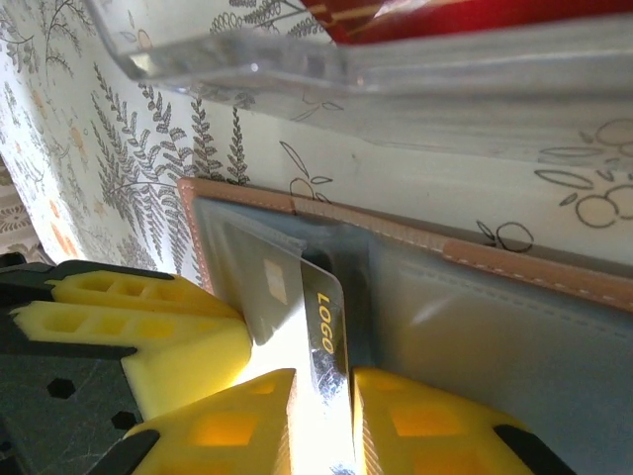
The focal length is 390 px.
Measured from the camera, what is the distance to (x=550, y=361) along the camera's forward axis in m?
0.067

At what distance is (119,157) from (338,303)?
0.486 ft

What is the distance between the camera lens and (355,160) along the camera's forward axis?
0.083 m

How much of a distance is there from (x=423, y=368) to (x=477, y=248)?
0.032 metres

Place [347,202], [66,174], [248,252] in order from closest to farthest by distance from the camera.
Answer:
[347,202] < [248,252] < [66,174]

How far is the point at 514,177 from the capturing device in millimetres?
62

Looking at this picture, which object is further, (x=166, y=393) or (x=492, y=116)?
(x=166, y=393)

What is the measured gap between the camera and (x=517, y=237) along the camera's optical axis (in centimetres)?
6.5

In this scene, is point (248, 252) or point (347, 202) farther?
point (248, 252)

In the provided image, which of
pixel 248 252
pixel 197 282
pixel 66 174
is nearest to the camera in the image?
pixel 248 252

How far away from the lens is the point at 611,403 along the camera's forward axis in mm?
63

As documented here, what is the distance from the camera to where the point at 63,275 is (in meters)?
0.130

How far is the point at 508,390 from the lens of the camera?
7.4 centimetres

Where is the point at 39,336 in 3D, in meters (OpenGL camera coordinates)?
(-0.071, -0.025, -0.097)

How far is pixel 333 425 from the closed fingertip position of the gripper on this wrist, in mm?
23

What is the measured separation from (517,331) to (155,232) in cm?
16.5

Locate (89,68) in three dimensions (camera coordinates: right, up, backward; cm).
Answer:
(-9.9, 7.3, -16.5)

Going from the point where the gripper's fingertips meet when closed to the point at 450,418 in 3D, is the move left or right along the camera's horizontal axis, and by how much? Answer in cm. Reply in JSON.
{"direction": "right", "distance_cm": 2.2}

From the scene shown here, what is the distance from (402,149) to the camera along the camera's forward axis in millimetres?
74

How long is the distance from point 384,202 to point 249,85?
42mm

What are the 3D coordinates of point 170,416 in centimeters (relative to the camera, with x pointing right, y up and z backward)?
(-2.6, -3.2, -6.8)

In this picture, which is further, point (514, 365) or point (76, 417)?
point (76, 417)

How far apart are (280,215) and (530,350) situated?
0.216 feet

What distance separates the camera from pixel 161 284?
0.138 m

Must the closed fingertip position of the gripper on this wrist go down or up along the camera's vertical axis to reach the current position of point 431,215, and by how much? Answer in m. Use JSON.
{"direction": "up", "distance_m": 0.040}

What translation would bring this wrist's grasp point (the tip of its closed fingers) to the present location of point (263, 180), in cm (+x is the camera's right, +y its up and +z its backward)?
(-1.7, 5.2, -1.6)

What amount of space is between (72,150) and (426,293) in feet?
0.786
